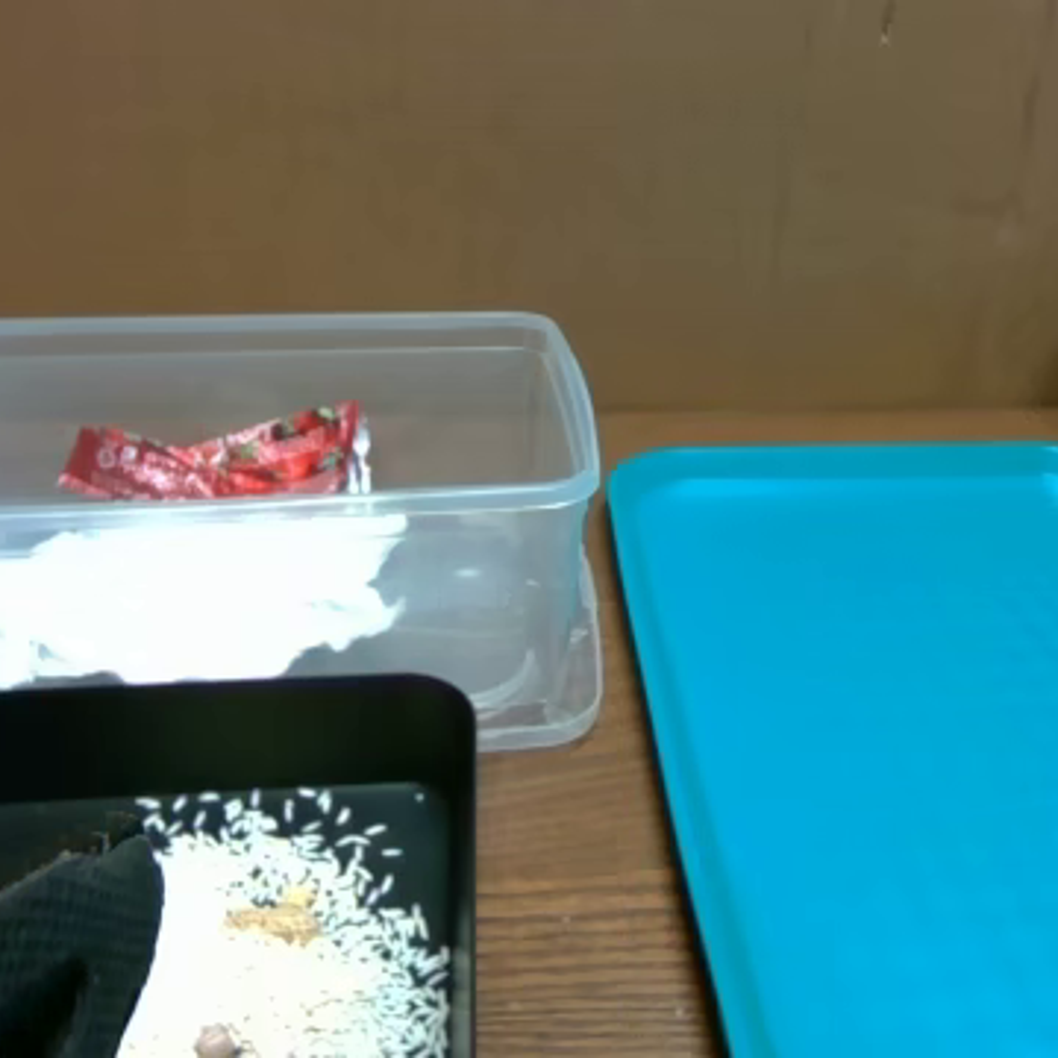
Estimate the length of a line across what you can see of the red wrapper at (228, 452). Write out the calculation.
True span ≈ 12.9 cm
Endpoints: (68, 459), (364, 447)
Span in pixels = √((364 - 68)² + (459 - 447)²) = 296 px
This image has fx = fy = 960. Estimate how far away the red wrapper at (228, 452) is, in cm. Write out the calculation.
Distance from the camera = focal length × true span / span in pixels = 960 × 12.9 / 296 = 41.8 cm
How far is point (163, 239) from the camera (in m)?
0.547
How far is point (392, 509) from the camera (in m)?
0.296
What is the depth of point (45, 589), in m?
0.293
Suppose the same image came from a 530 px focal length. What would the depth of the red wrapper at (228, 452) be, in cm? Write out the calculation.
Distance from the camera = focal length × true span / span in pixels = 530 × 12.9 / 296 = 23.1 cm
